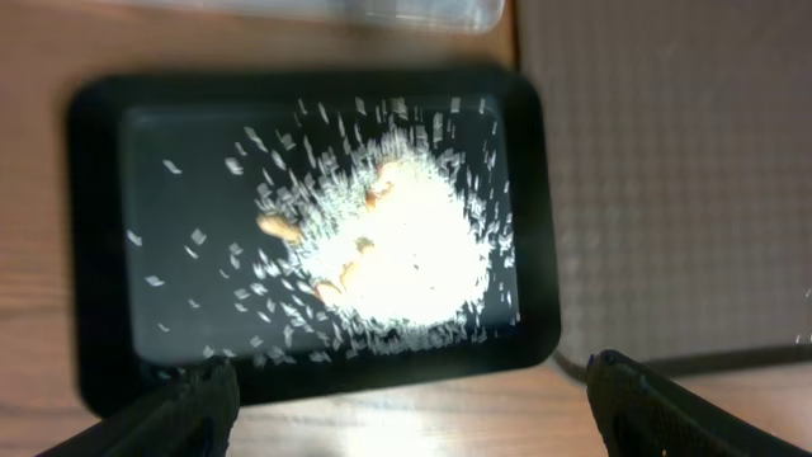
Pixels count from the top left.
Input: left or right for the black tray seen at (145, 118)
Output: Pretty sure it's left.
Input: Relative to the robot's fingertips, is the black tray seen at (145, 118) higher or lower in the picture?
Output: In the picture, the black tray seen at (145, 118) appears higher than the robot's fingertips.
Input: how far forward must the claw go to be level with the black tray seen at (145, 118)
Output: The black tray seen at (145, 118): 18.7 cm.
